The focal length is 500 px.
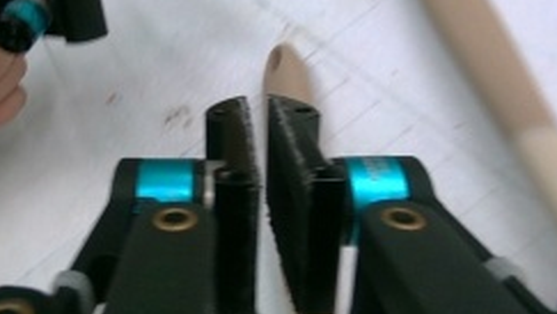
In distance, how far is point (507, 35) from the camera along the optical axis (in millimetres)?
195

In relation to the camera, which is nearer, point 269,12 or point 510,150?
point 510,150

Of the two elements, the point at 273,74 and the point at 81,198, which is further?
the point at 81,198

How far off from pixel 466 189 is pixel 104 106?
196mm

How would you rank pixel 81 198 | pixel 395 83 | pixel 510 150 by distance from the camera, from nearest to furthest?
pixel 510 150 → pixel 395 83 → pixel 81 198

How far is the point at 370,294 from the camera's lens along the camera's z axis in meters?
0.072

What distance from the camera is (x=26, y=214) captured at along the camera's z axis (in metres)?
0.254

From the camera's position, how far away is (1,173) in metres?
0.281

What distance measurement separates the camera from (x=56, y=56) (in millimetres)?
331

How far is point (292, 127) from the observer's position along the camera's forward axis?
0.306 feet

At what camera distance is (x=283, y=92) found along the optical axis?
214mm

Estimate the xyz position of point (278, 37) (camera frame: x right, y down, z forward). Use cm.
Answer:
(-0.1, -6.3, 26.2)

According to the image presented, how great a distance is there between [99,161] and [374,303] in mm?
216

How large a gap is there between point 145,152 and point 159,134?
0.039 feet

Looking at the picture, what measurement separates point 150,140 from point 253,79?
62mm

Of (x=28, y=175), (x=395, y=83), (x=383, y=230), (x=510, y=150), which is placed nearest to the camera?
(x=383, y=230)

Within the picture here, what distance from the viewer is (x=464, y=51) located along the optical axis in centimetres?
20.0

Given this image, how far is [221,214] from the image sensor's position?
8.1 cm

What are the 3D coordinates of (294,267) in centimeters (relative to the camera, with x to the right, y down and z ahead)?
(0.2, 1.8, 8.6)

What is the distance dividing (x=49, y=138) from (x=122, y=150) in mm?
62

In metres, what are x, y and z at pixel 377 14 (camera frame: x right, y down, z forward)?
(0.047, -0.070, 0.248)

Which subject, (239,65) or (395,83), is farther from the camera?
(239,65)

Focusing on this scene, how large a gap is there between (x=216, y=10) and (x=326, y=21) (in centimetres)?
7.4
